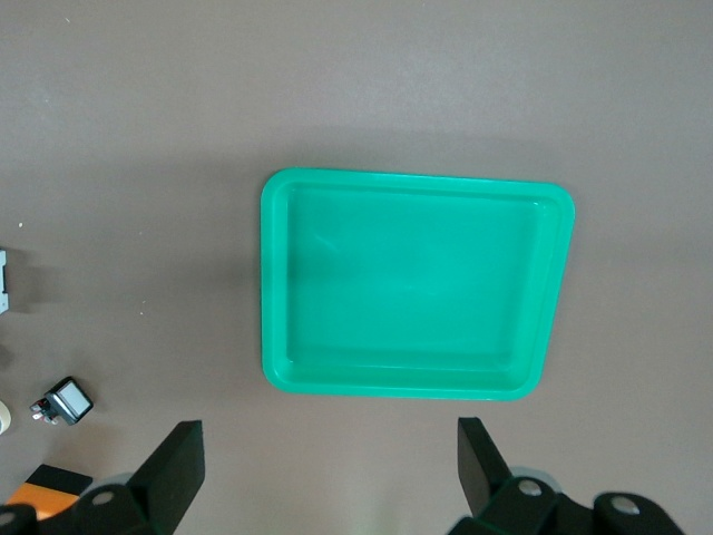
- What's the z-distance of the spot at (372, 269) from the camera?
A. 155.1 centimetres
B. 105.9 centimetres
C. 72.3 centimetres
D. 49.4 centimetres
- D
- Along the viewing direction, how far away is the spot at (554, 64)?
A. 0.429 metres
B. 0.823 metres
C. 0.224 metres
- A
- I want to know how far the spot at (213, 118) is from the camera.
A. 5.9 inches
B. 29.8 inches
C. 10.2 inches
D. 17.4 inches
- D
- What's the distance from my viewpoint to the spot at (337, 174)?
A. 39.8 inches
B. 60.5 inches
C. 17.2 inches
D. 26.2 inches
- C
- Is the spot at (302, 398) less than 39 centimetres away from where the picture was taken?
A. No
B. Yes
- A
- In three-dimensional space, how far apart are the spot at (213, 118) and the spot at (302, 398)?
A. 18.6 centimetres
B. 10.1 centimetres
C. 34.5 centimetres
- C
